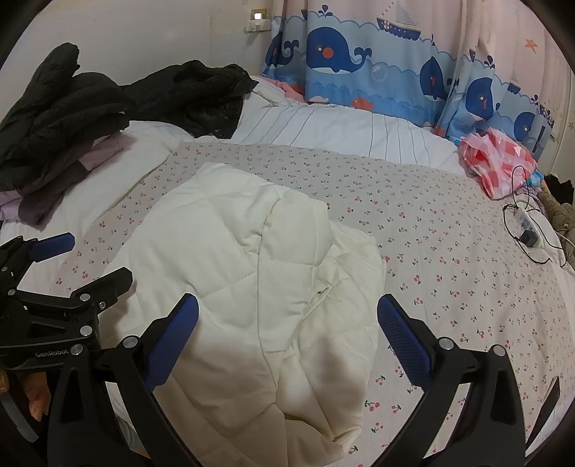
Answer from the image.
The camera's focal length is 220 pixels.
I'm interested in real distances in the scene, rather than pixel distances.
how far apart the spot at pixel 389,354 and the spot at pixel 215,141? 0.725 m
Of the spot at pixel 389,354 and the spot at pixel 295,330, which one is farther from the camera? the spot at pixel 389,354
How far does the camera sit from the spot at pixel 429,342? 0.067 m
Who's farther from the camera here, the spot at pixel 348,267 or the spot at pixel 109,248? the spot at pixel 109,248
